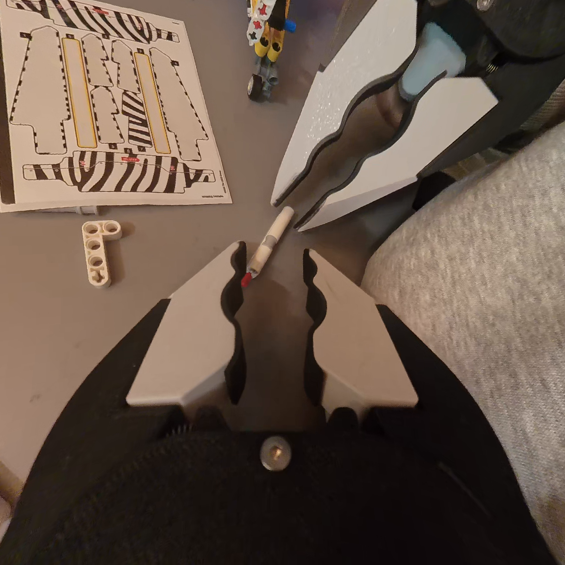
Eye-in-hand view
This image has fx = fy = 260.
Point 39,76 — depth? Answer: 0.133 meters
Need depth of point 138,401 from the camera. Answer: 0.063 meters
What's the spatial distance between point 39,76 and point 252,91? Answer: 0.120 meters
